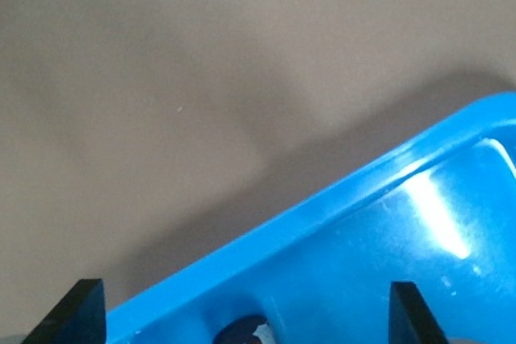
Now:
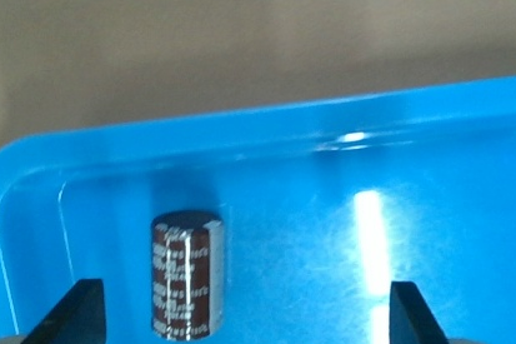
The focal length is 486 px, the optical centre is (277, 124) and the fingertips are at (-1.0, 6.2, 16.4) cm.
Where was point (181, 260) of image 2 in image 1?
out of view
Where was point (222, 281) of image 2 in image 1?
out of view
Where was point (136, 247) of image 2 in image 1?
out of view
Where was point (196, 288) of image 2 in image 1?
out of view
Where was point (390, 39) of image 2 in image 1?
[340, 115]
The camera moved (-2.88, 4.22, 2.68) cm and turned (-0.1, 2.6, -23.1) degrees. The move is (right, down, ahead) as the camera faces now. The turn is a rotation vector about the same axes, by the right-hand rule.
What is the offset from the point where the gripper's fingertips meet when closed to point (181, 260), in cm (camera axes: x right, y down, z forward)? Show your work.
Match in image 1: out of view, so can't triangulate
Depth ≈ 18.9 cm
Right of the camera = (x − centre x) × depth ÷ focal length = (181 − 277) × 18.9 ÷ 486 = -3.7 cm
Down from the camera = (y − centre y) × depth ÷ focal length = (260 − 124) × 18.9 ÷ 486 = 5.3 cm
Offset = (right, down, depth) − fingertips = (-3.7, 5.3, 18.9) − (-1.0, 6.2, 16.4) = (-2.7, -0.9, 2.5) cm
Would the fingertips close on that exact spot? no
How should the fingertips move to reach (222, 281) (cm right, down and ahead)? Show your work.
Match in image 1: out of view, so can't triangulate
Depth ≈ 20.1 cm
Right of the camera = (x − centre x) × depth ÷ focal length = (222 − 277) × 20.1 ÷ 486 = -2.3 cm
Down from the camera = (y − centre y) × depth ÷ focal length = (281 − 124) × 20.1 ÷ 486 = 6.5 cm
Offset = (right, down, depth) − fingertips = (-2.3, 6.5, 20.1) − (-1.0, 6.2, 16.4) = (-1.3, 0.3, 3.7) cm
Would the fingertips close on that exact spot? no
